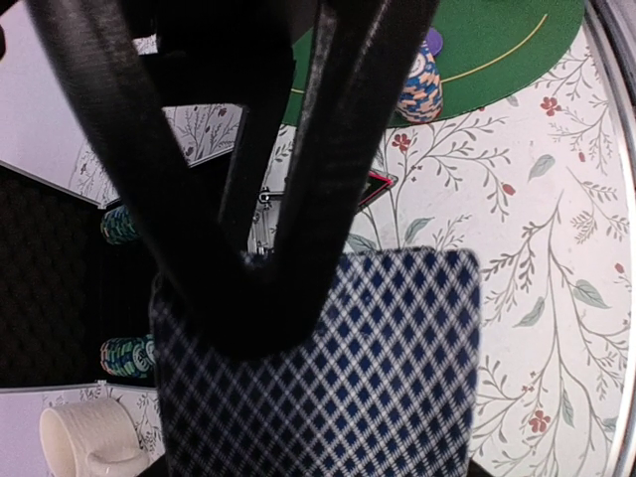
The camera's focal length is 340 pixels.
Question: Which lies at a shorter distance from the camera: the surface at (203, 117) or the surface at (465, 151)?
Answer: the surface at (465, 151)

Question: Which lies at a shorter distance from the camera: the surface at (104, 305) or the surface at (215, 110)?
Answer: the surface at (104, 305)

Question: Which lies at a shorter distance from the camera: the surface at (527, 359) or the surface at (550, 62)?
Answer: the surface at (527, 359)

Question: Estimate the distance between the camera and the surface at (512, 196). Use cm. A rough figure will do.
Answer: around 22 centimeters

Question: What's the straight distance from the surface at (550, 62) over to the surface at (465, 151) in cm? A rough figure will do.
Answer: around 12 centimeters

